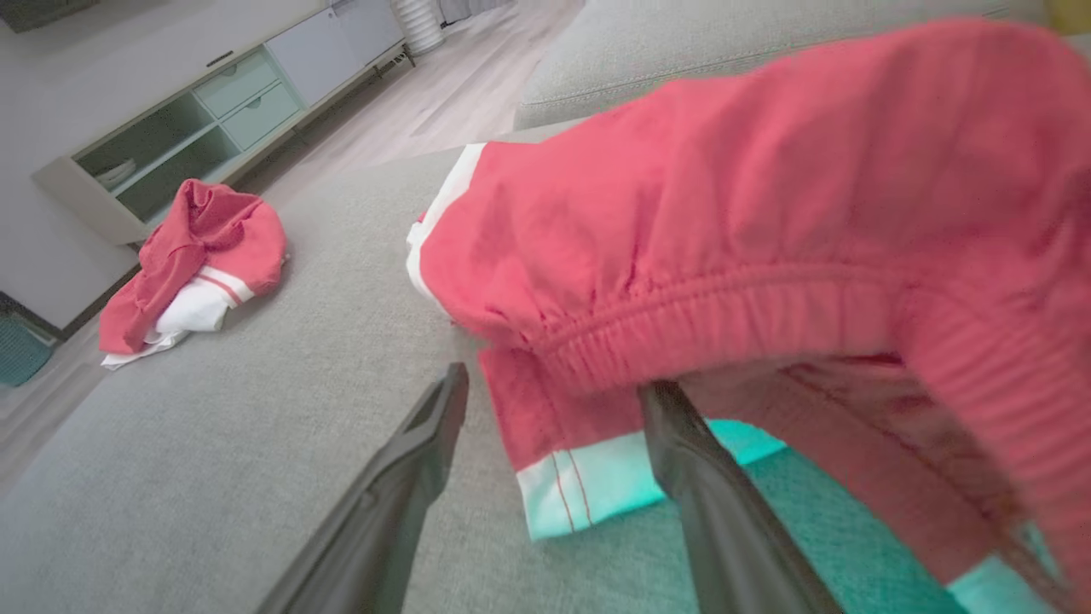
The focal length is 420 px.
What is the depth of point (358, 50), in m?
2.385
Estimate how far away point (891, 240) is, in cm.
7.4
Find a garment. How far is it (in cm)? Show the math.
Location: (214, 248)
Edges: (158, 346), (254, 195)
Size in the image = √((254 − 158)² + (346 − 195)²) = 179 px
True size ≈ 15.7 cm
Depth = focal length × true size ÷ size in the image = 420 × 15.7 ÷ 179 = 36.8 cm
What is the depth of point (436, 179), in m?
0.343
